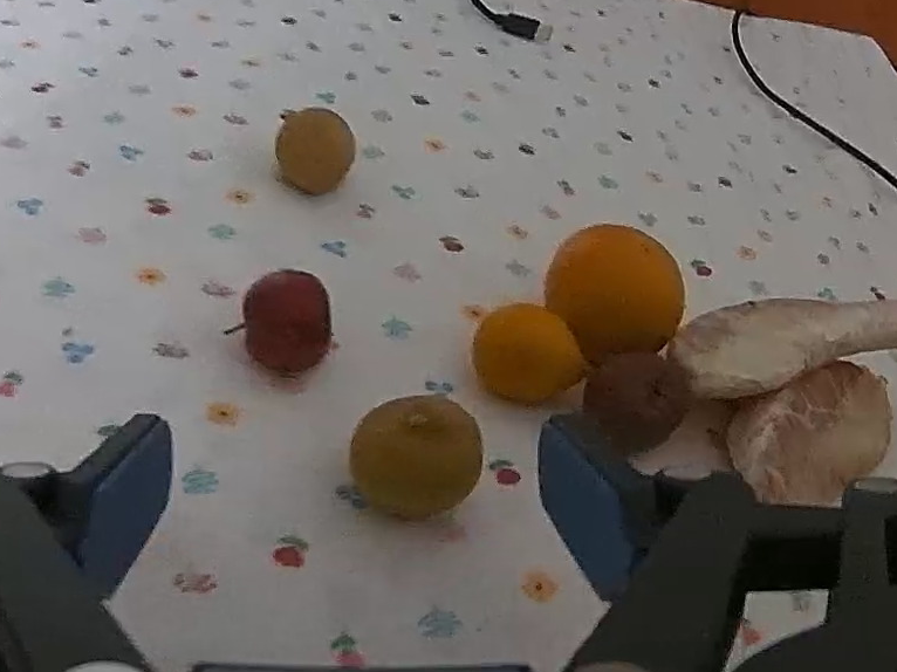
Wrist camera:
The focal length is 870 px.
1. Turn the image a quarter turn counterclockwise. Which of the brown fruit at pixel [639, 398] or the yellowish fruit at pixel [314, 149] would then be further left?
the yellowish fruit
2. Putting the brown fruit at pixel [639, 398] into the spot the yellowish fruit at pixel [314, 149] currently occupies means moving it which way in the image, left or right?
left
3. If you read the image row by row starting at the top edge, which of the red fruit at pixel [288, 322] or the yellow-green citrus comes up first?
the red fruit
4. Which direction, left or right, in the image should the yellowish fruit at pixel [314, 149] be carried to place it onto the brown fruit at pixel [639, 398]?
right
